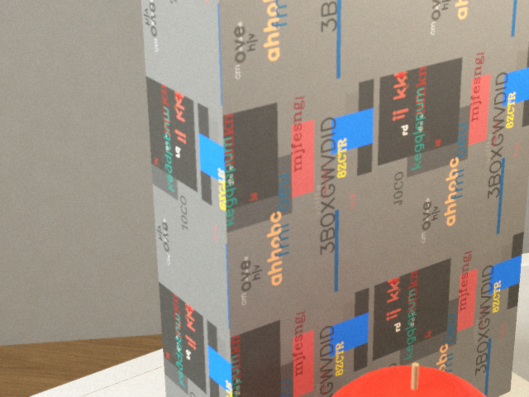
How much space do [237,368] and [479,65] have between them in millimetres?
157

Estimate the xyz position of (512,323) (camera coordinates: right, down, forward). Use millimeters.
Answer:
(116, 59, 537)

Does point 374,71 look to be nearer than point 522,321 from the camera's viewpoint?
Yes

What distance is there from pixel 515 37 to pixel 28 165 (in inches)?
105.20

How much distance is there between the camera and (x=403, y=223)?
18.58 inches

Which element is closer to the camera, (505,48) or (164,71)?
(164,71)

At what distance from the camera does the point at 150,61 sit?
0.438 m

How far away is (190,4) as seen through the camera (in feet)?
1.316

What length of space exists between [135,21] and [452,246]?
98.43 inches

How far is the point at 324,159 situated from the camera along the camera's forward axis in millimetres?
435

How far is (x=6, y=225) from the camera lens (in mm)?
3105

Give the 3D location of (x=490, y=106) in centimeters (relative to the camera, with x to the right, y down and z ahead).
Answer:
(9.5, -3.9, 47.8)

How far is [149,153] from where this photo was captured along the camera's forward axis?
10.057 feet

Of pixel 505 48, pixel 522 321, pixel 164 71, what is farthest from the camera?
pixel 522 321

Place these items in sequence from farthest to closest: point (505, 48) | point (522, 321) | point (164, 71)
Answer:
point (522, 321) → point (505, 48) → point (164, 71)

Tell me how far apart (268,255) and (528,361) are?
324 mm

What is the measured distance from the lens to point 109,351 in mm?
3213

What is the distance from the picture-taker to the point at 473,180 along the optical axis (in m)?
0.487

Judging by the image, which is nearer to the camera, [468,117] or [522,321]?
[468,117]

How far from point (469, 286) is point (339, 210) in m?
0.093

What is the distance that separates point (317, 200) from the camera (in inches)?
17.34

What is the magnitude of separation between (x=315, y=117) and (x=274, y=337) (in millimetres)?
90

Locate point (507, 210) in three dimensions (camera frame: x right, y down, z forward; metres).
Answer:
(0.108, 0.005, 0.507)
